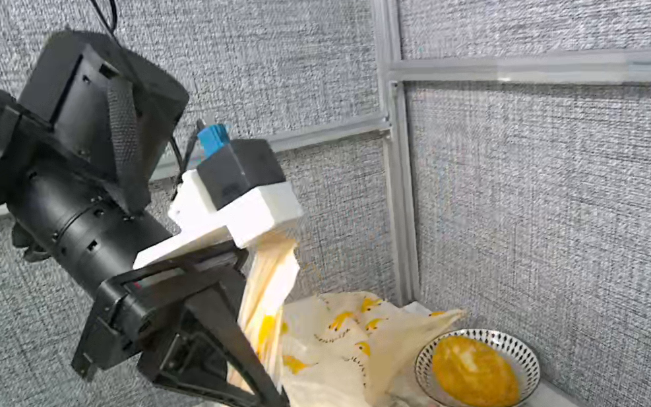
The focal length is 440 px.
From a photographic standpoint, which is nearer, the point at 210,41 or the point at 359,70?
the point at 210,41

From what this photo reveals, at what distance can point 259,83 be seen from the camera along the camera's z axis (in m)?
0.838

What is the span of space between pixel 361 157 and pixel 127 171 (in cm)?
70.8

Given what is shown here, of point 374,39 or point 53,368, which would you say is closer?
point 53,368

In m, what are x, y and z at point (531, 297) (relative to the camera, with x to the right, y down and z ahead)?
(0.365, 0.155, 0.724)

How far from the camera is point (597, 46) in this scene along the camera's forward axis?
1.749ft

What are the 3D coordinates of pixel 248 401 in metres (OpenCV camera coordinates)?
(-0.044, 0.109, 0.261)

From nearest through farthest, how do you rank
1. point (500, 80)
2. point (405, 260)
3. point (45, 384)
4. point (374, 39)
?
1. point (500, 80)
2. point (45, 384)
3. point (374, 39)
4. point (405, 260)

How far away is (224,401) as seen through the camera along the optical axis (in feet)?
0.880

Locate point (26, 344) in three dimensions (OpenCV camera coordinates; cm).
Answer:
(-45.5, 21.1, 75.4)

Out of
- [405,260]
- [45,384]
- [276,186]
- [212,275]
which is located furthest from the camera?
[405,260]

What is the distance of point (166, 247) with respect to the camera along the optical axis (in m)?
0.251

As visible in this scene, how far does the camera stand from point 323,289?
3.204 ft

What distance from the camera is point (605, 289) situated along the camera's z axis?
584 mm

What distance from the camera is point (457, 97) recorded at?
0.803m

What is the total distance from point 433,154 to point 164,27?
510 mm

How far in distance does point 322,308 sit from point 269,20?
0.488 meters

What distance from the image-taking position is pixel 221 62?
806 mm

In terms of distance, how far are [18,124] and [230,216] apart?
144 mm

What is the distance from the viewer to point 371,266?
1.020 m

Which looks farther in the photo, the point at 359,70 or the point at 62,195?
the point at 359,70

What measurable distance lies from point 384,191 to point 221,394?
76.9 centimetres
